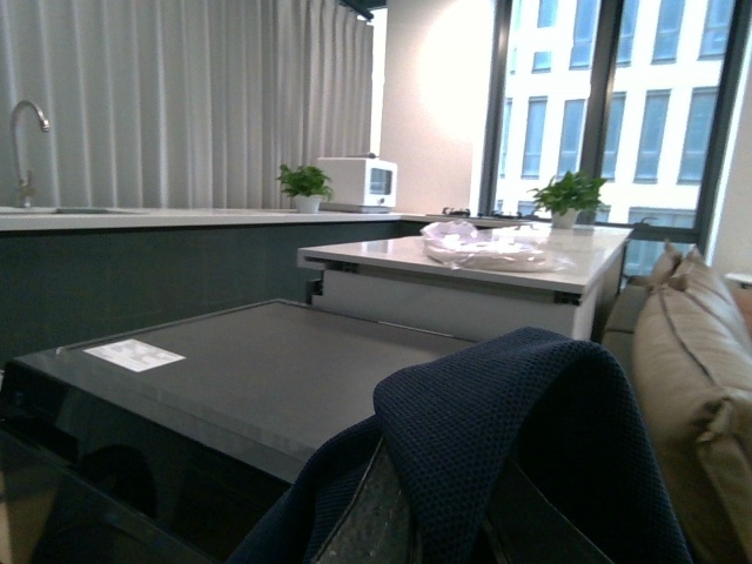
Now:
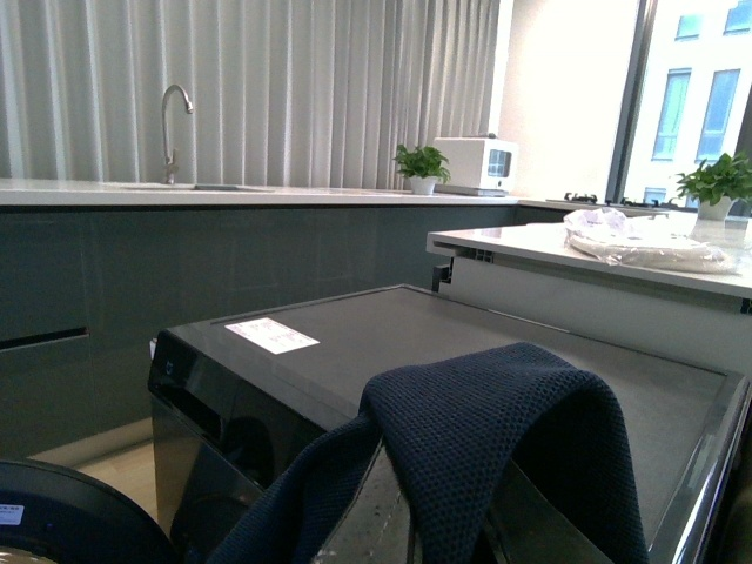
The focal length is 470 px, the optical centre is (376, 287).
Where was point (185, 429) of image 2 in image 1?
[40, 459]
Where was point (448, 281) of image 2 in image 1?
[320, 293]
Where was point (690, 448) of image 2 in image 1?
hidden
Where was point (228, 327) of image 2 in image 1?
[87, 350]
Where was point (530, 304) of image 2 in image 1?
[393, 310]
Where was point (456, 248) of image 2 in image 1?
[325, 262]
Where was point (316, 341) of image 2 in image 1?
[182, 357]
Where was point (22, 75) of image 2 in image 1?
out of view
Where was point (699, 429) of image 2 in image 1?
hidden
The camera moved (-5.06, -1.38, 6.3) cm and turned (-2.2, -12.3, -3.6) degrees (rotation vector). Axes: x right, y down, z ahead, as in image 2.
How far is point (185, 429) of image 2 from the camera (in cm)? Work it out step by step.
Same point in image 1: (40, 459)
Lens distortion: small
With the camera's turn undone = (40, 459) rotated by (2.2, 12.3, 3.6) degrees = (169, 405)
Parallax in y = 405 - 429 = -24 px
Pixels from centre = 405 - 287 = 118 px
Depth = (focal length * move down - pixels from centre * move ahead) / parallax = (470 * (-1.38) - 118 * 6.3) / (-24) = (-648.6 - 743.4) / (-24) = -1392 / (-24) = 58.0 cm
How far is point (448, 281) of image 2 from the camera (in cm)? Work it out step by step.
Same point in image 1: (320, 293)
Lens distortion: small
With the camera's turn undone = (320, 293) rotated by (2.2, 12.3, 3.6) degrees = (422, 275)
Parallax in x = 422 - 448 = -26 px
Pixels from centre = 422 - 376 = 46 px
Depth = (focal length * move right - pixels from centre * move ahead) / parallax = (470 * (-5.06) - 46 * 6.3) / (-26) = (-2378.2 - 289.8) / (-26) = -2668 / (-26) = 102.6 cm
